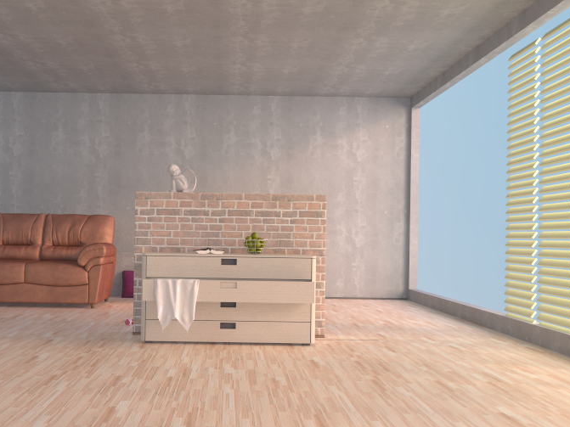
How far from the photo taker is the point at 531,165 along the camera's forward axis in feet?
18.8

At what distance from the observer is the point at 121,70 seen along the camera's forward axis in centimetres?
789

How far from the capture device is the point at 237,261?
5.08 m

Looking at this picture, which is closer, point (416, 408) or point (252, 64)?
point (416, 408)

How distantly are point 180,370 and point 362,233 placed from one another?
551 centimetres

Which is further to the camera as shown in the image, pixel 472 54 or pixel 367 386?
pixel 472 54

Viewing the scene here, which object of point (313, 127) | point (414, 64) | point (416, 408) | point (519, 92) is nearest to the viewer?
point (416, 408)

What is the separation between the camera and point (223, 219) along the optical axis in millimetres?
5540

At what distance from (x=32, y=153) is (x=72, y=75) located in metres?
1.43

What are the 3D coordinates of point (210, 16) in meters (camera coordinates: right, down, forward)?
(-0.59, -1.55, 5.97)

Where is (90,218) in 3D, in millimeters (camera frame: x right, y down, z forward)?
(-2133, 54, 8131)

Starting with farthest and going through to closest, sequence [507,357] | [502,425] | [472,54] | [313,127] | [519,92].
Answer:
[313,127] > [472,54] > [519,92] > [507,357] > [502,425]

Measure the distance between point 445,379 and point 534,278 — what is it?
195 cm

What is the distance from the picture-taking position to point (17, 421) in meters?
2.83

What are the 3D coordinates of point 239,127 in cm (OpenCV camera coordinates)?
(-55, -105, 923)

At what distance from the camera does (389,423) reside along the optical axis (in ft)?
9.87

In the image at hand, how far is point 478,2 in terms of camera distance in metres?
5.66

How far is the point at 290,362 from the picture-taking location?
4.43m

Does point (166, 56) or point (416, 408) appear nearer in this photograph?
point (416, 408)

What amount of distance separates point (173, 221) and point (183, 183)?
0.98 feet

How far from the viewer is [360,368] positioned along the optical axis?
169 inches

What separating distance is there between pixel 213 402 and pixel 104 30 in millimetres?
4068

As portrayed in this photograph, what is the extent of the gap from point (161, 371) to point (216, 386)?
49cm
